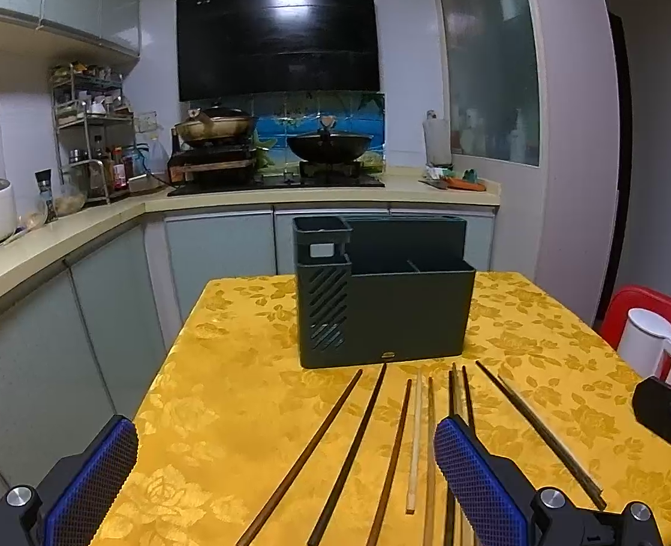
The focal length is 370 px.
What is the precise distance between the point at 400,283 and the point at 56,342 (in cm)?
72.3

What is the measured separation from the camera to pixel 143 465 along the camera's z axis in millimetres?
264

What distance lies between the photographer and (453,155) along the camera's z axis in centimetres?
156.0

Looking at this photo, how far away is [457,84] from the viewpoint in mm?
1430

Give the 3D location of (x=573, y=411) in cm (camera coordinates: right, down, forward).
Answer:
(27.9, 14.4, 33.7)

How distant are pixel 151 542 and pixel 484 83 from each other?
152.1 cm

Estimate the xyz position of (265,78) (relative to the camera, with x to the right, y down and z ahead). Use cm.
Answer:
(-26.0, -82.2, 138.3)

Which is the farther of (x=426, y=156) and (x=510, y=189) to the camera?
(x=426, y=156)

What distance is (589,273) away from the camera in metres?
0.98

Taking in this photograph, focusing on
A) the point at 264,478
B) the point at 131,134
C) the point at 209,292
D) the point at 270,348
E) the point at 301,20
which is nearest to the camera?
the point at 264,478

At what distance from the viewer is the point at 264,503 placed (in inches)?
9.54

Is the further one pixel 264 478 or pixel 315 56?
pixel 315 56

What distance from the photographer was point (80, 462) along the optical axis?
0.217 feet

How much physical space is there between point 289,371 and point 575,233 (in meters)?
0.97

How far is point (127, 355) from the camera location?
97.2 cm

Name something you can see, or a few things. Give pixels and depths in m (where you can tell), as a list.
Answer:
- white kettle [650, 346]
- dark green utensil holder [382, 291]: 0.384 m
- stove [277, 171]
- table [223, 399]: 0.364 m

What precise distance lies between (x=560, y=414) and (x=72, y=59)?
178.2cm

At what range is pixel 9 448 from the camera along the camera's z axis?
41.6 cm
